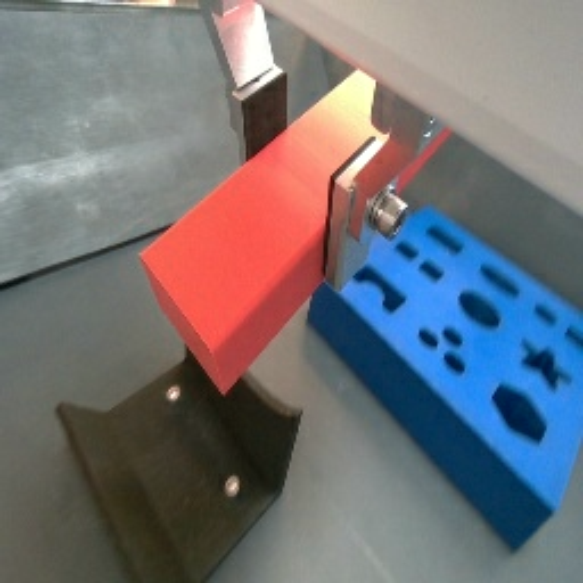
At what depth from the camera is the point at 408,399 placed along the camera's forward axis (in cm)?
30.4

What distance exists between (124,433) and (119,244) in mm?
191

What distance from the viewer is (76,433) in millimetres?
223

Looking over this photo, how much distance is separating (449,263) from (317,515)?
26.5 cm

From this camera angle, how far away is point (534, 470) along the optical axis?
9.96 inches

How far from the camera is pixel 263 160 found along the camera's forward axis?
146 mm

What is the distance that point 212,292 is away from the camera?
0.388 feet

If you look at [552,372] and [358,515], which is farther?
[552,372]

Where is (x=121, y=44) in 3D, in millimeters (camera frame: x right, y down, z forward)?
(-195, -222, 421)

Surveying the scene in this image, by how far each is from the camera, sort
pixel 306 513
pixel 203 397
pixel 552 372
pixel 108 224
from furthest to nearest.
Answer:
pixel 108 224, pixel 552 372, pixel 203 397, pixel 306 513

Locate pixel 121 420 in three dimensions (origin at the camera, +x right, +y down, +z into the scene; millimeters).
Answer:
(-123, 73, 267)

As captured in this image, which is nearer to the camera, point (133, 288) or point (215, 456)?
point (215, 456)

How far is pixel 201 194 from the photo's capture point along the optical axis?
460 mm

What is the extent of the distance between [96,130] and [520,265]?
55.3 cm

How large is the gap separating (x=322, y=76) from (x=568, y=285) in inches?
17.82

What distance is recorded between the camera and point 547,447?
0.267 meters

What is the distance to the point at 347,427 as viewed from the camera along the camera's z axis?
30.8cm

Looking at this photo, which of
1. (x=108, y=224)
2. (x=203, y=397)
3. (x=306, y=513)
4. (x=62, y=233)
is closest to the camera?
(x=306, y=513)

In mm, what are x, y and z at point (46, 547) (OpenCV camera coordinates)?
(-146, 118, 216)

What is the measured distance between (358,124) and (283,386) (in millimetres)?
209

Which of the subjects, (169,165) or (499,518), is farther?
(169,165)

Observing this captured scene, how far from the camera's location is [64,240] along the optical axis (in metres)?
0.359

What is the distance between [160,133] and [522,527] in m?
0.463
